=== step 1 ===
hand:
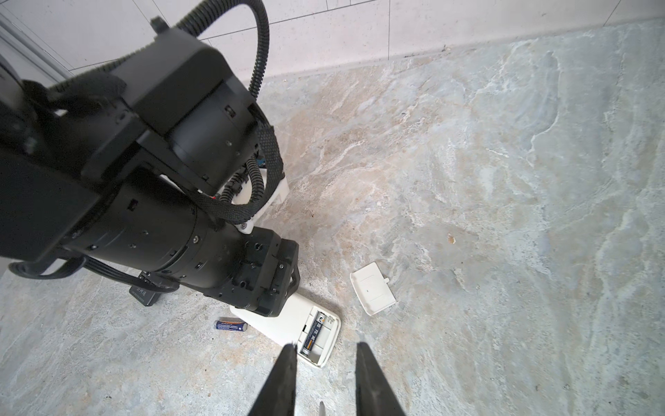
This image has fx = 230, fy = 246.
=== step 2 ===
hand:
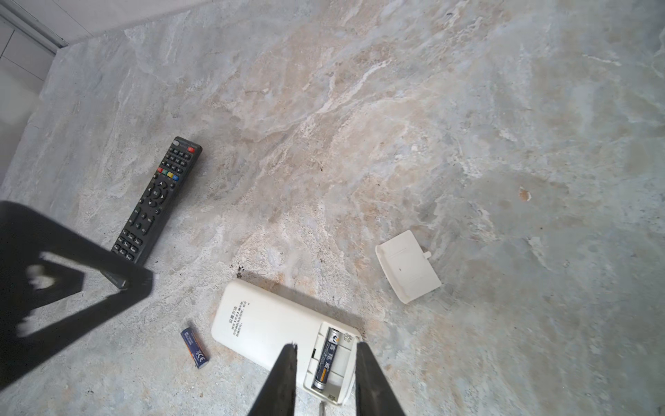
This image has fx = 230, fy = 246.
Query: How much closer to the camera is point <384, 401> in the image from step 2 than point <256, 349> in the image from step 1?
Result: 0.21 meters
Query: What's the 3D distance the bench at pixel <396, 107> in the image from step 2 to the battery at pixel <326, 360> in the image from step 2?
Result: 0.23 meters
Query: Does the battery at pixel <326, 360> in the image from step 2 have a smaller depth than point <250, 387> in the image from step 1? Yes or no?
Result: yes
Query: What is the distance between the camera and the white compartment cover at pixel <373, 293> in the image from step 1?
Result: 0.27 meters
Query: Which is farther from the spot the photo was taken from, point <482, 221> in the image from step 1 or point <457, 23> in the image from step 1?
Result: point <457, 23> in the image from step 1
